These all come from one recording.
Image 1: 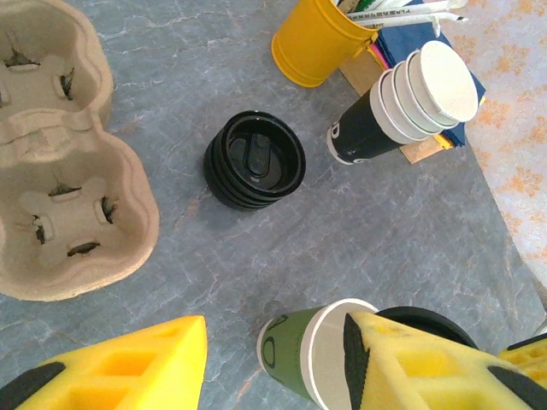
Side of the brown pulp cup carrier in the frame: left.
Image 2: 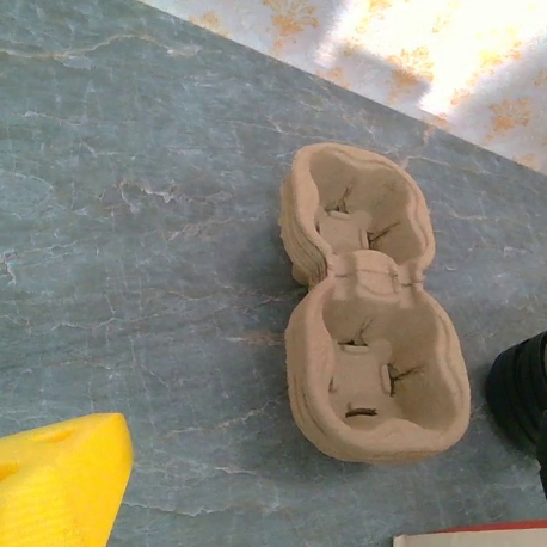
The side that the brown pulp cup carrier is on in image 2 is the right.
